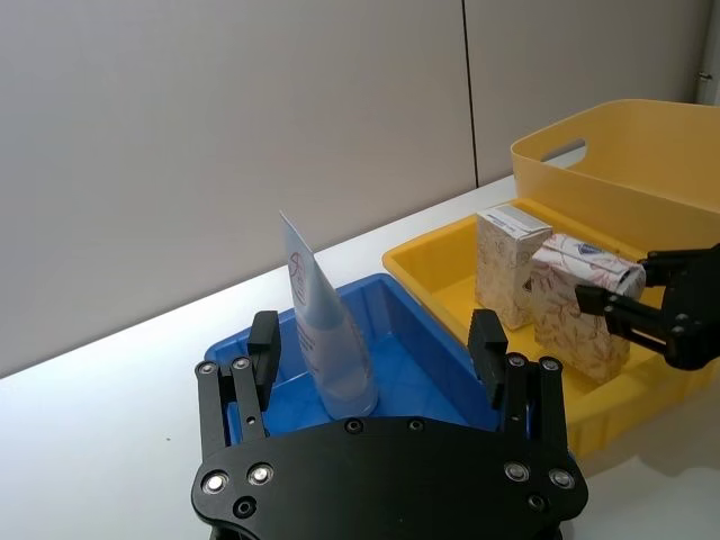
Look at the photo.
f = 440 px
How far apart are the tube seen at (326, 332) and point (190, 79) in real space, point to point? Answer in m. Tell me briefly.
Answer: The distance of the tube seen at (326, 332) from point (190, 79) is about 0.303 m.
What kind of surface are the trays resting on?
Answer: They are resting on a white tabletop next to a plain, light-coloured wall.
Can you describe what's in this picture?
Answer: A black gripper is held over a blue tray with an upright translucent tube in it, while another black gripper at the right is by two patterned boxes in a yellow tray, with a yellow bin behind.
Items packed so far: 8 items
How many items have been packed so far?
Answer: So far, 8 items have been packed.
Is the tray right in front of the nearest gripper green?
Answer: No, it's blue.
